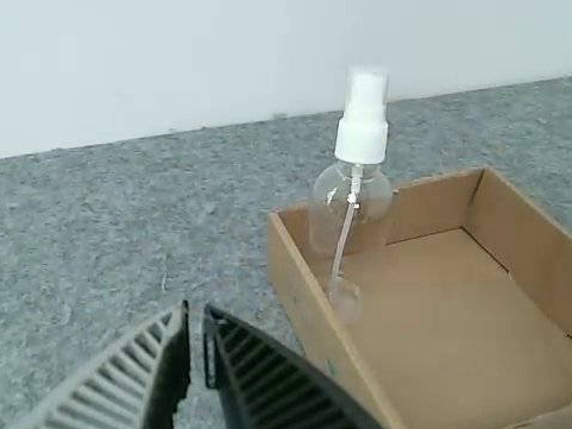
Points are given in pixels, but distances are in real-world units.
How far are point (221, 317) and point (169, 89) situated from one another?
1.628 feet

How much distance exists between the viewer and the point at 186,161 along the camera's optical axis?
0.57 meters

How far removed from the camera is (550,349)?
420mm

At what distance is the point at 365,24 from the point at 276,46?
0.331 ft

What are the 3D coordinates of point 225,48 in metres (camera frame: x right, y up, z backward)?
(-0.064, 0.174, -0.566)

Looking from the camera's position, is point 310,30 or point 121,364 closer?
point 121,364

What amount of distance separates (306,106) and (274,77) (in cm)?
6.4

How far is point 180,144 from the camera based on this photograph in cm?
58.3

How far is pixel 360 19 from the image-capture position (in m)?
0.59

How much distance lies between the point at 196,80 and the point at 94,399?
1.723 ft

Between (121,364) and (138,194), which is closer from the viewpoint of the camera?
(121,364)

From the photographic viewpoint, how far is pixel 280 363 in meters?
0.11

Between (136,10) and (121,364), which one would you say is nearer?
(121,364)

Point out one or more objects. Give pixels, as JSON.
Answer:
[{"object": "cardboard box", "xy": [563, 279]}]

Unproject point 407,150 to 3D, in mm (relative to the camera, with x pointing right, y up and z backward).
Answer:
(129, 69, -596)

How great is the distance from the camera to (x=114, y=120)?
58.4 centimetres

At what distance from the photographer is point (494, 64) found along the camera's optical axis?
70.2 cm

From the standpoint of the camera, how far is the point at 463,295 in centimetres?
44.6
